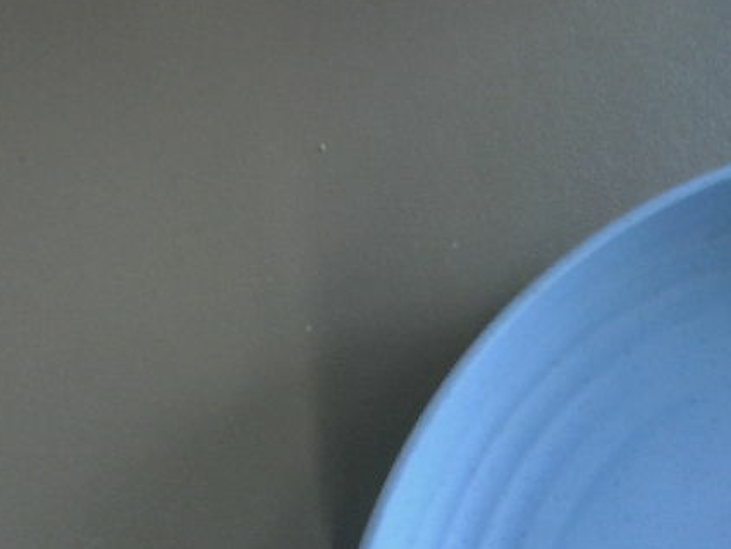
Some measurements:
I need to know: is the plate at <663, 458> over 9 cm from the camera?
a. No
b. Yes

b. Yes

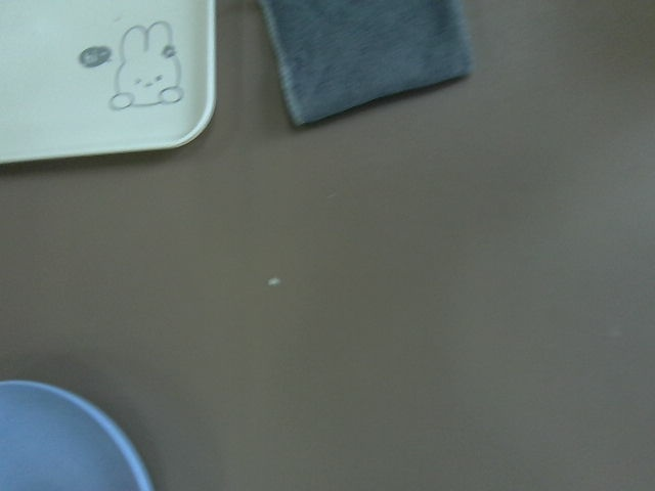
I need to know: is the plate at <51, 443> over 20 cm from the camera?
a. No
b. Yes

b. Yes

